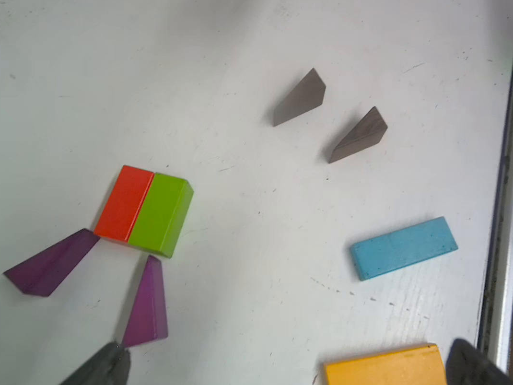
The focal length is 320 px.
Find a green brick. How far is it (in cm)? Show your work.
Location: (159, 220)
Opposite edges: (141, 206), (183, 221)
Apparent size = √((183 − 141)² + (221 − 206)²) = 45 px
Real size ≈ 3.6 cm
Depth = focal length × real size ÷ apparent size = 320 × 3.6 ÷ 45 = 25.6 cm
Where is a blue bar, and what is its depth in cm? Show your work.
Location: (415, 244)
Opposite edges: (355, 263), (450, 231)
Apparent size = √((450 − 355)² + (263 − 231)²) = 100 px
Real size ≈ 9.2 cm
Depth = focal length × real size ÷ apparent size = 320 × 9.2 ÷ 100 = 29.4 cm
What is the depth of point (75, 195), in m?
0.301
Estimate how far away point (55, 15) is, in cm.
38.4
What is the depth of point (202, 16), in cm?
39.2
